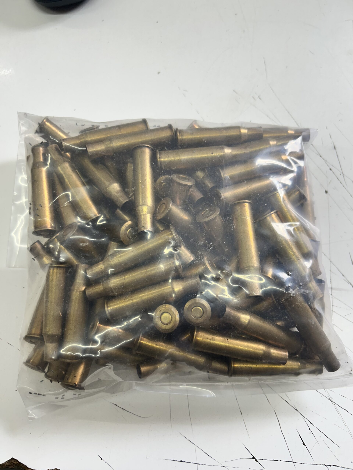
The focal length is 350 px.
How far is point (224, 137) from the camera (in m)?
0.21
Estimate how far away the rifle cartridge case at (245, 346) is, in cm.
19.8
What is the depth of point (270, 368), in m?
0.20
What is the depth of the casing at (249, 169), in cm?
22.1
